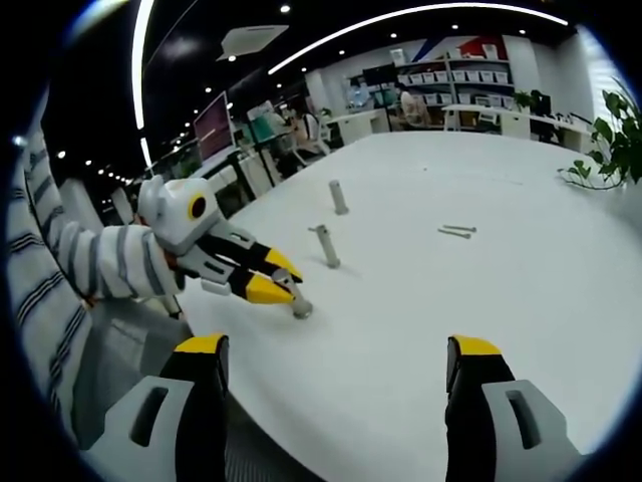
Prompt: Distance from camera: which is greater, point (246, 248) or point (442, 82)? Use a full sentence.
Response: Given point (246, 248) and point (442, 82), the farther one from the lens is point (442, 82).

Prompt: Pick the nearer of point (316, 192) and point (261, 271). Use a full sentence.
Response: Of point (316, 192) and point (261, 271), the one in front from the camera's view is point (261, 271).

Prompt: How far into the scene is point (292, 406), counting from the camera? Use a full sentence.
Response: The camera is separated from point (292, 406) by 15.4 cm.

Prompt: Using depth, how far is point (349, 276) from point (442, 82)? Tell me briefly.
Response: Straight-line distance, point (349, 276) to point (442, 82): 514.2 cm.

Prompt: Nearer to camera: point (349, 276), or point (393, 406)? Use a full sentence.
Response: Of point (349, 276) and point (393, 406), the one in front from the camera's view is point (393, 406).

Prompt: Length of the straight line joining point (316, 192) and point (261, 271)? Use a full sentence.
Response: Taking depth into account, point (316, 192) and point (261, 271) are 36.4 cm apart.

